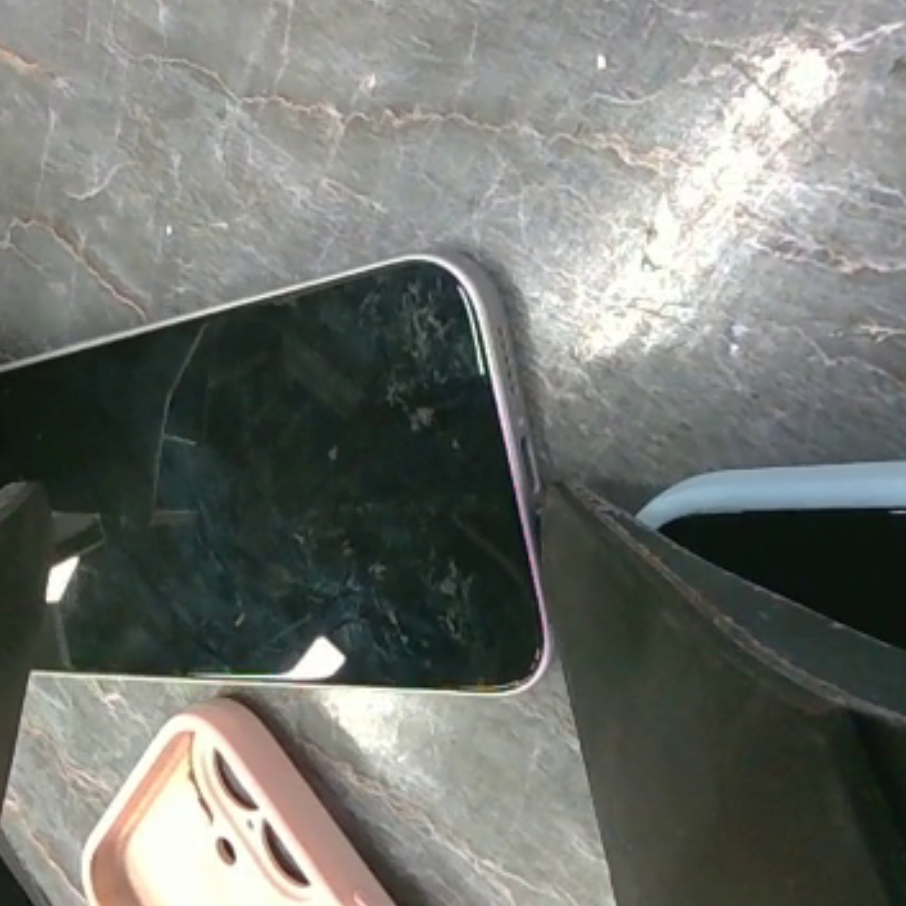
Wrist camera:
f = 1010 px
How distant is the pink phone case at (224, 879) from the gripper fingertips?
Roughly 108 millimeters
